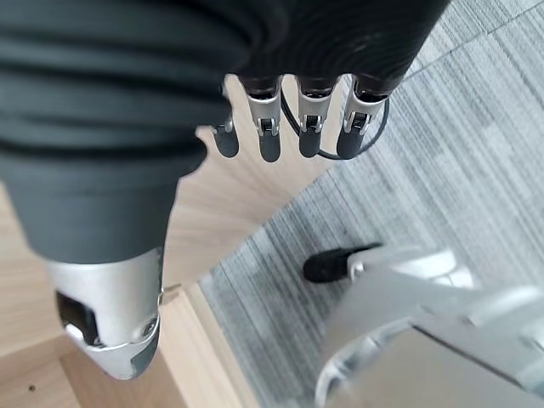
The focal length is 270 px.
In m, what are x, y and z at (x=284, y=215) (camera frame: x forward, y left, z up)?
(0.601, -0.060, 0.005)

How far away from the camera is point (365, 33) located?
6.3 cm

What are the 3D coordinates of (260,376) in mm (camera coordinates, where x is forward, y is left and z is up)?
(608, -7, -358)

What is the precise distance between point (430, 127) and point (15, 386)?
94.7 centimetres

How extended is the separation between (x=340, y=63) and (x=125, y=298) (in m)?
0.084

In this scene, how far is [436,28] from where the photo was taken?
555 mm

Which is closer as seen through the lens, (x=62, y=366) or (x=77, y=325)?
(x=77, y=325)

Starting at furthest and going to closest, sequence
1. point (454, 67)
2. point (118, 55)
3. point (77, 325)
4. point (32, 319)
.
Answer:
point (454, 67) > point (32, 319) > point (77, 325) > point (118, 55)

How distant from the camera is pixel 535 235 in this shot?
0.516m

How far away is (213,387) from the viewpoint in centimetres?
56.4

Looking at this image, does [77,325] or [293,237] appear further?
[293,237]

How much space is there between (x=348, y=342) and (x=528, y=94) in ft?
2.146

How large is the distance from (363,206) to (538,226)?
33.2 centimetres

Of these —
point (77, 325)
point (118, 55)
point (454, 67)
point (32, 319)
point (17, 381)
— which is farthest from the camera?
point (454, 67)

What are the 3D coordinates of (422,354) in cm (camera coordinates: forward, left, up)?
(18.0, -11.1, -9.2)

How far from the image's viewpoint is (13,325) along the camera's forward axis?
0.195 m

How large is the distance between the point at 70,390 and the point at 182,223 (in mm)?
588

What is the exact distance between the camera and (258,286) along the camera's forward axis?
0.610 m

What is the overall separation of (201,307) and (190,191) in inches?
17.91

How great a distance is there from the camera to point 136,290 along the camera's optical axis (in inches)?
2.66

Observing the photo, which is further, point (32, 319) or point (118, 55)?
point (32, 319)

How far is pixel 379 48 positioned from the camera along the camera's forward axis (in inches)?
2.76

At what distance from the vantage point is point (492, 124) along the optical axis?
20.98 inches
